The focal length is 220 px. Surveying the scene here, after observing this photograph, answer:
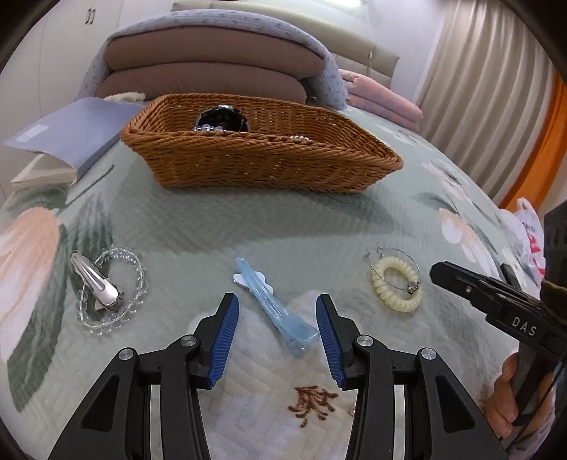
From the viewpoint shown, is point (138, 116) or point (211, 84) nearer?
point (138, 116)

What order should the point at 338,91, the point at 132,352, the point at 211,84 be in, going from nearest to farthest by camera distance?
the point at 132,352 → the point at 211,84 → the point at 338,91

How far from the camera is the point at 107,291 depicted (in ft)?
0.329

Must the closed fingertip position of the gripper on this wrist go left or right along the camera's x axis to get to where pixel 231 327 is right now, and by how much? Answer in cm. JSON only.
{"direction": "left", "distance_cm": 2.4}

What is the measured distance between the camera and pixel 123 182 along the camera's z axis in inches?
7.03

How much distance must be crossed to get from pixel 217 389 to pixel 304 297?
8.1 centimetres

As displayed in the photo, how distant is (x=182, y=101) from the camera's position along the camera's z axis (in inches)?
9.31

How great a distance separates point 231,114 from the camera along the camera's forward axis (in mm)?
204

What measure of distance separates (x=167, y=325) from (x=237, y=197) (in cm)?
12.8

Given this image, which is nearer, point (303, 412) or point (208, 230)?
point (303, 412)

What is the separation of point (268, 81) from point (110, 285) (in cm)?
59.8

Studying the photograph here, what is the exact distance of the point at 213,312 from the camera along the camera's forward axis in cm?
12.0

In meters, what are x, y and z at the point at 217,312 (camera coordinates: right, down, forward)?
(-0.030, 0.035, 0.101)

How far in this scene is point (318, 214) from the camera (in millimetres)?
206

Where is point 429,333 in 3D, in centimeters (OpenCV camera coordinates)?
(12.5, 7.6, 13.9)

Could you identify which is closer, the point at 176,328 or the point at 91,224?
the point at 176,328

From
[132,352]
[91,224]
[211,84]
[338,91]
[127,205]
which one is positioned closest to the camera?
[132,352]

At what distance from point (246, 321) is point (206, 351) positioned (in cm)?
5.2

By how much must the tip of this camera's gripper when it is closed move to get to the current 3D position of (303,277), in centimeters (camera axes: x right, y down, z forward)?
(1.8, -1.0, 2.3)

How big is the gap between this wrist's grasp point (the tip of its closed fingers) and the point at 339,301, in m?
0.046

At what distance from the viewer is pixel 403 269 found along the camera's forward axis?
0.580 feet

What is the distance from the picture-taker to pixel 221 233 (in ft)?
0.536

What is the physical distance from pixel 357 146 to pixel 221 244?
0.766 ft

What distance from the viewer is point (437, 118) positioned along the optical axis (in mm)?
1400

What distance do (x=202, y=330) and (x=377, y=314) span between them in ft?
0.403

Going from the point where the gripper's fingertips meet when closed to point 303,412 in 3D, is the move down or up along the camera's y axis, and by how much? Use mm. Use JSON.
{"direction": "down", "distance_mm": 56}

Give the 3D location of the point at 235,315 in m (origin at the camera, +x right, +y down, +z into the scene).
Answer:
(-0.024, 0.039, 0.112)
